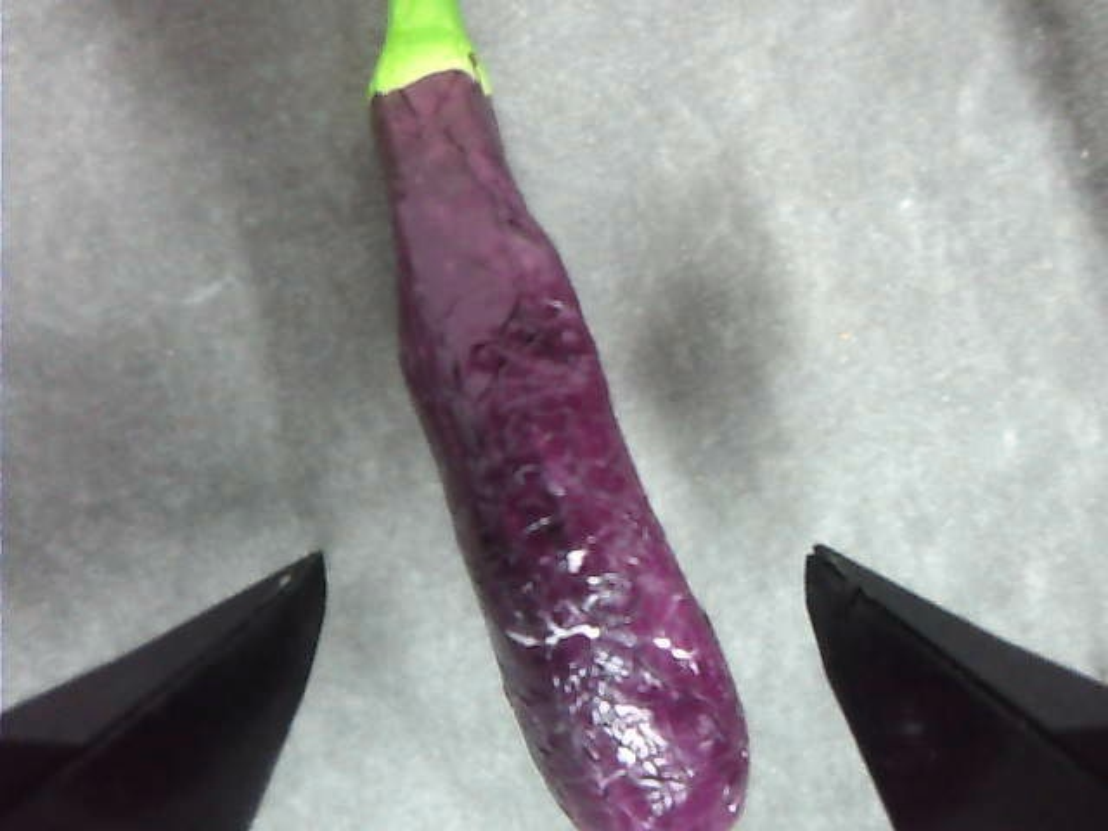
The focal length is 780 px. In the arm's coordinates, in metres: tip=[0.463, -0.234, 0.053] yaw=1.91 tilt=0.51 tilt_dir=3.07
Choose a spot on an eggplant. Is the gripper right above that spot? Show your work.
Eggplant: pixel (546, 520)
Where the gripper would land: (566, 575)
Gap right in the image ≈ -0.005 m
Gap up in the image ≈ 0.009 m
Image right, in the arm's axes = (cos(yaw), sin(yaw)) = (cos(1.91), sin(1.91)) = (-0.333, 0.943)
Image up, in the arm's axes = (-sin(yaw), cos(yaw)) = (-0.943, -0.333)
Move = gap right × image right + gap up × image up = -0.005 × (-0.333, 0.943) + 0.009 × (-0.943, -0.333) = (-0.007, -0.008) m
Target = tip + move = (0.463, -0.234) + (-0.007, -0.008) = (0.456, -0.242) m
Length of the move = √((-0.007)² + (-0.008)²) = 0.011 m
Lined up (within 0.02 m)? 0.011 < 0.02, so yes
